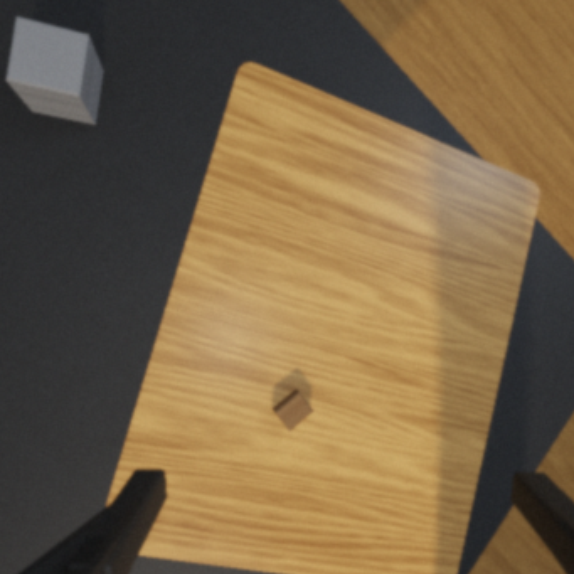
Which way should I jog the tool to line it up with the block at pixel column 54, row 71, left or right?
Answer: left
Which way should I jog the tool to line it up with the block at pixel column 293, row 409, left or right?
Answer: left
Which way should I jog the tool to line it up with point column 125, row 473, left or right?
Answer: left
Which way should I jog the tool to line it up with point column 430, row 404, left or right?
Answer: right
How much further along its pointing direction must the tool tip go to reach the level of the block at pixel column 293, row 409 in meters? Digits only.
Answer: 0.192
